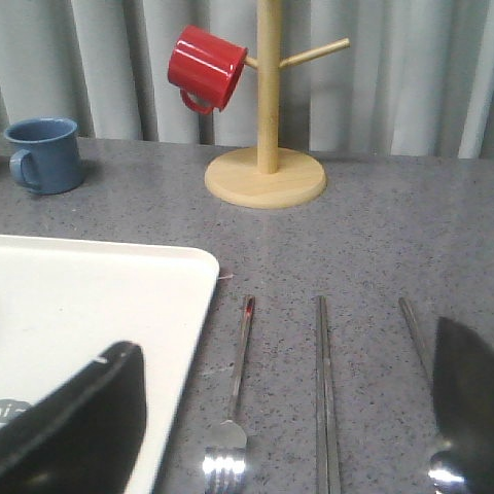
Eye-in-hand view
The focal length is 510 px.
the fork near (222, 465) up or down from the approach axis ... down
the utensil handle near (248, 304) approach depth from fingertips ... 28.1 cm
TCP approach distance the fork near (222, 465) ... 13.9 cm
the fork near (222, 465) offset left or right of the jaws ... left by 4.0 cm
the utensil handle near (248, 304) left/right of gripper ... left
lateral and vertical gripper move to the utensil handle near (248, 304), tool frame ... left by 3.4 cm, then down by 13.3 cm
